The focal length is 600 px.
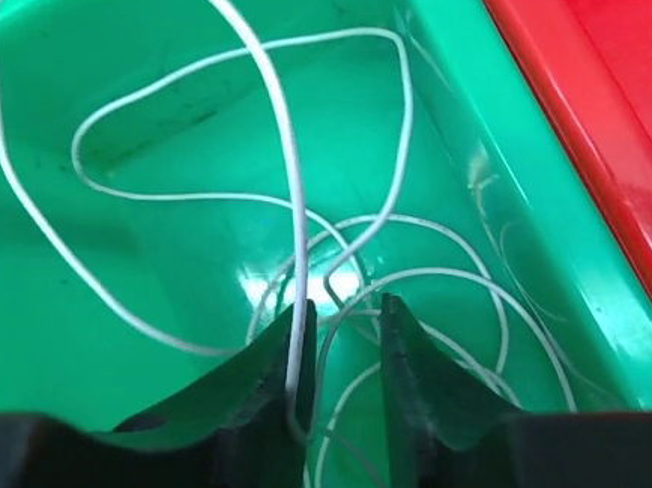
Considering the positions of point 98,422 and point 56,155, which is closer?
point 98,422

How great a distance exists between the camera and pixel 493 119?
91mm

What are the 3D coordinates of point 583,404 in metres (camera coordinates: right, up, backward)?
(0.065, -0.041, -0.145)

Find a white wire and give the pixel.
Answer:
[283, 111]

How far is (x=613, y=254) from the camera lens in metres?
0.085

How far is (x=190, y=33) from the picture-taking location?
0.460 ft

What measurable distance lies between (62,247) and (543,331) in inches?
4.92

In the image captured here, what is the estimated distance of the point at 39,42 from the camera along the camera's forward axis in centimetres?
12.3

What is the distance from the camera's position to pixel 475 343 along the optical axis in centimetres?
16.2

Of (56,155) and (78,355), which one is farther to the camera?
(56,155)

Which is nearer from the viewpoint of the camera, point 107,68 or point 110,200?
point 107,68

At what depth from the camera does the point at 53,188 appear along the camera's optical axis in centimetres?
16.1

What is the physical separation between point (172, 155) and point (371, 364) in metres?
0.088

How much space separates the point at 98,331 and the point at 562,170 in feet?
0.371

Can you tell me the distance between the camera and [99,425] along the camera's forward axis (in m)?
0.133

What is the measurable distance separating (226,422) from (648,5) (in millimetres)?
157

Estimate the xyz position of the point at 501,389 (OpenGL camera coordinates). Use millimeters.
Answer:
(48, -40, -158)

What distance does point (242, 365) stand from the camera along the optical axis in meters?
0.100
